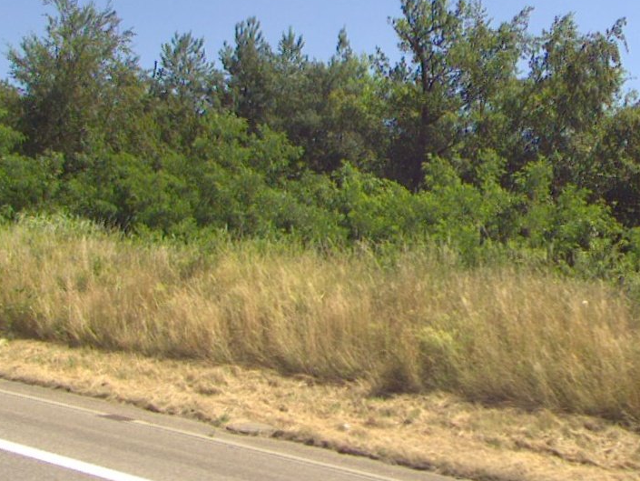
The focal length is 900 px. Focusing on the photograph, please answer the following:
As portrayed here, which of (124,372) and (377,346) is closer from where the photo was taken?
(377,346)

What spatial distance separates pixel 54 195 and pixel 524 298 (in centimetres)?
3386

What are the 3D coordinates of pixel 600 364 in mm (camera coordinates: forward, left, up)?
(11976, -3862, -1623)

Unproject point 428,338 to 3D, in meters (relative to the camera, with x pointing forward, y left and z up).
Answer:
(13.49, -1.68, -1.44)

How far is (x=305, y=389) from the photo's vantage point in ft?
45.1

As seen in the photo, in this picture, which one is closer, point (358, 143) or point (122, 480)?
point (122, 480)

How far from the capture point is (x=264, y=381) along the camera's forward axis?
14.1 meters

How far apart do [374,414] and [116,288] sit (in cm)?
769

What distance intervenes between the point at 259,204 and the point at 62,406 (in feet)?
62.5

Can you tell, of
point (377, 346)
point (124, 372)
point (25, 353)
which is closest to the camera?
point (377, 346)

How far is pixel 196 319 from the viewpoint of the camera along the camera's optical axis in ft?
52.9

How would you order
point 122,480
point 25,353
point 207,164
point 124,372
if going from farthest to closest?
point 207,164 → point 25,353 → point 124,372 → point 122,480

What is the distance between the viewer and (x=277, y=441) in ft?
37.8

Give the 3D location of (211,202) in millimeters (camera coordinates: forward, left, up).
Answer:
(33547, 3914, 1274)

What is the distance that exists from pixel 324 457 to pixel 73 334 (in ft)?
27.2

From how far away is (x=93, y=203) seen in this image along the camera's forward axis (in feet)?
132

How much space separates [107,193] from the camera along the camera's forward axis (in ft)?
132

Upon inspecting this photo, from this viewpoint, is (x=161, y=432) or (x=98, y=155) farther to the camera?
(x=98, y=155)

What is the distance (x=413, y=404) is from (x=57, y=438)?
5001 mm

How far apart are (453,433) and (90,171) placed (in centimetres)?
3262

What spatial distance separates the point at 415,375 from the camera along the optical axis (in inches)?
515

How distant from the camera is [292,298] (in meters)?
15.8

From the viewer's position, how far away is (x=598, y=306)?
12829 mm
